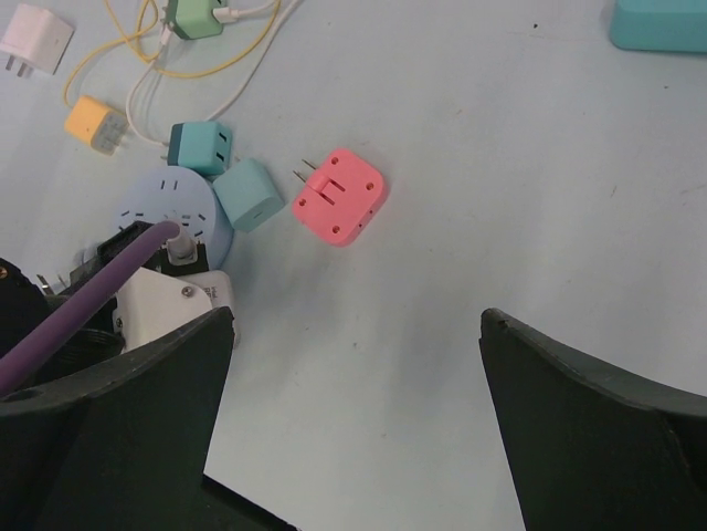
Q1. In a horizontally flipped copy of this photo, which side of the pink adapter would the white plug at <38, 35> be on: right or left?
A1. Right

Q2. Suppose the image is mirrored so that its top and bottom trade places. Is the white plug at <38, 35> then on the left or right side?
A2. Left

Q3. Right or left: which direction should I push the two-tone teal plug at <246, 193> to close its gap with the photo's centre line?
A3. Right

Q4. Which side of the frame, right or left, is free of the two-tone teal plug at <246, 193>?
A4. Right

